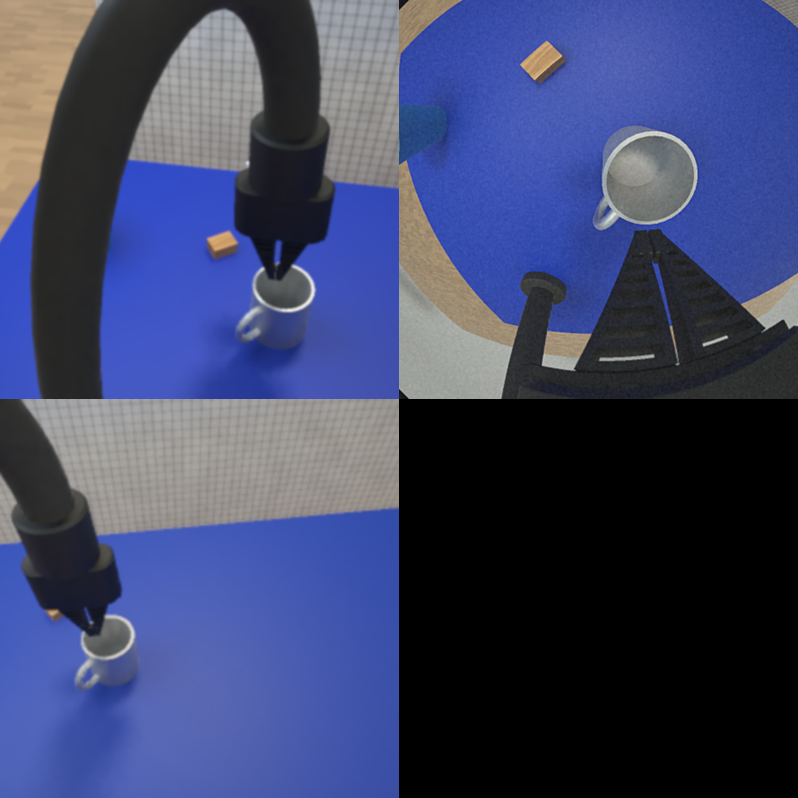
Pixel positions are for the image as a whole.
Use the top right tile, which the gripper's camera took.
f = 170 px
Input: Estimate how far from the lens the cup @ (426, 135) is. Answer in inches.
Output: Approximately 5.2in
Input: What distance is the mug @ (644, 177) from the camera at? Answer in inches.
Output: Approximately 7.7in
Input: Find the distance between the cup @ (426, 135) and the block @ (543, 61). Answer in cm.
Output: Approximately 17.2cm
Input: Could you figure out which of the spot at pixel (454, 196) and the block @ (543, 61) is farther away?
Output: The spot at pixel (454, 196)
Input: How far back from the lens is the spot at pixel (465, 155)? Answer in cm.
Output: Approximately 19.0cm
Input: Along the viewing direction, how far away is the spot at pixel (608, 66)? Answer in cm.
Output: Approximately 14.6cm
